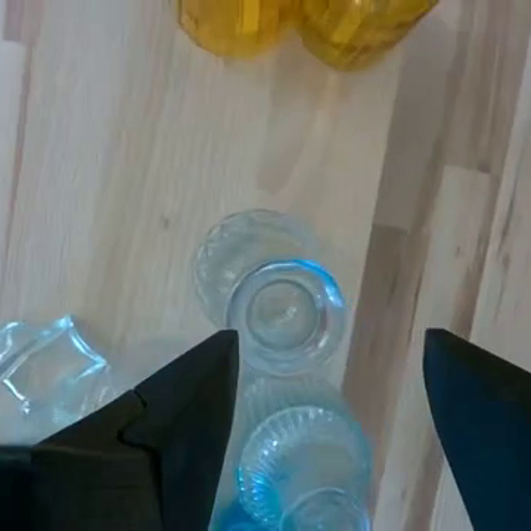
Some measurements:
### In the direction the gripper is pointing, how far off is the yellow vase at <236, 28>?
6.5 in

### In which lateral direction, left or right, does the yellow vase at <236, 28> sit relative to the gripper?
left

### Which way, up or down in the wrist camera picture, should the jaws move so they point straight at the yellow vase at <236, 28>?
up

